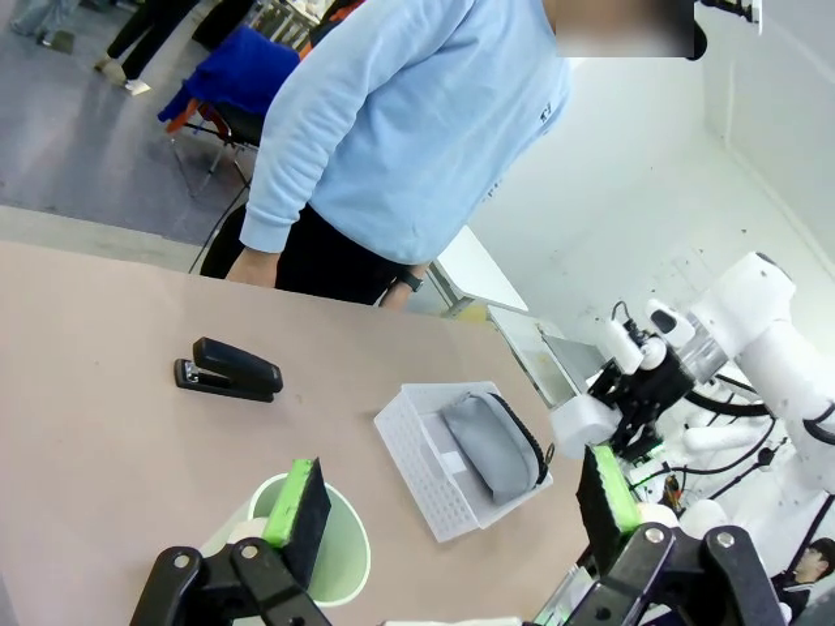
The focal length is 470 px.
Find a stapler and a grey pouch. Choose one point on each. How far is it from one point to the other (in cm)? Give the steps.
Stapler: at (228, 372), depth ~ 45.5 cm
Grey pouch: at (489, 445), depth ~ 73.8 cm
Offset in the image plane ~ 34.2 cm
Depth offset = 73.8 - 45.5 = 28.3 cm
Straight-line distance = sqrt(offset in the image plane**2 + depth offset**2) = sqrt(34.2**2 + 28.3**2) = 44.4 cm
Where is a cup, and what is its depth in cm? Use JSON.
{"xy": [337, 554], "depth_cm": 29.2}
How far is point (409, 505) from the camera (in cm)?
58.2
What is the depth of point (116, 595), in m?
0.261
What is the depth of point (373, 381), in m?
0.706
